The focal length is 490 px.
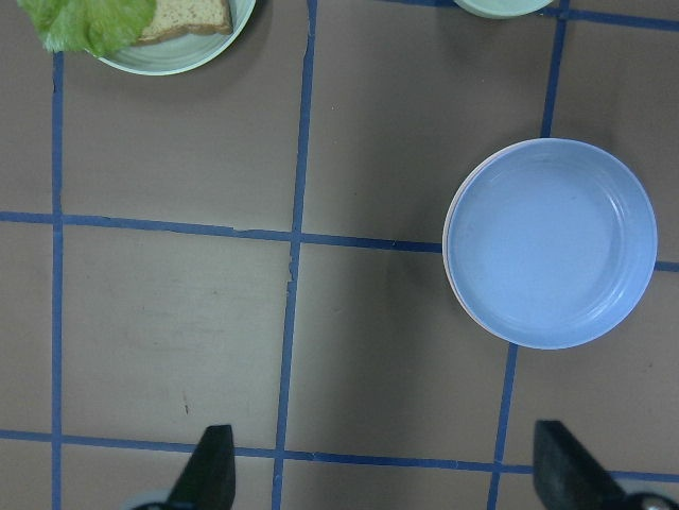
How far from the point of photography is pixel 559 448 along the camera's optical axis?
0.424 feet

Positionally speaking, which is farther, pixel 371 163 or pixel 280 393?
pixel 280 393

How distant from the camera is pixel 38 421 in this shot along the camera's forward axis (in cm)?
53.0

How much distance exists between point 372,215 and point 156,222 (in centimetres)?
22.1

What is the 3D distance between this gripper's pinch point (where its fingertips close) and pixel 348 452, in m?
0.414

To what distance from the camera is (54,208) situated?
498 mm

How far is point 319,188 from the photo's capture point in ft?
1.640

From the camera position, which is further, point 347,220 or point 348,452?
point 348,452

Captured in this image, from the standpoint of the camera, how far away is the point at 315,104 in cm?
48.8

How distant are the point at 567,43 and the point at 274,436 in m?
0.506

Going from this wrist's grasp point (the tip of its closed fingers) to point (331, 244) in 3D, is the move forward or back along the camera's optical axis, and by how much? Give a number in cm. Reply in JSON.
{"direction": "forward", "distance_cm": 34.8}

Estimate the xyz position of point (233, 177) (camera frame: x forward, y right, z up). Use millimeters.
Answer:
(496, -109, 80)

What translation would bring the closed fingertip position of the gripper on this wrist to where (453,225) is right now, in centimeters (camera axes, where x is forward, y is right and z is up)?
(33.3, 9.9, 8.9)

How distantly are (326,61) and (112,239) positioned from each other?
0.280m

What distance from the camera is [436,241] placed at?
51.2 cm

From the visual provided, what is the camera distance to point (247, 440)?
0.537 m

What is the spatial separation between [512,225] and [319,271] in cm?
20.4

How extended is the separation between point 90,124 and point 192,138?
101mm

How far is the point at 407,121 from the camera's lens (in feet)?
1.617

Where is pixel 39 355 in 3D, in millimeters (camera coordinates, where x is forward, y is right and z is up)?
(519, -320, -104)

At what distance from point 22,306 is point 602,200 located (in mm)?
606

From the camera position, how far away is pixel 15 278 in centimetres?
50.7

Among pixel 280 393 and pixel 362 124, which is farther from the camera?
pixel 280 393

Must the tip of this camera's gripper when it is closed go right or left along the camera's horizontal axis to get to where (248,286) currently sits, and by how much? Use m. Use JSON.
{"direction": "left", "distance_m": 0.110}

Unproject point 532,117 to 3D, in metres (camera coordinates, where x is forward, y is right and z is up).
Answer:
(0.495, 0.191, 0.140)
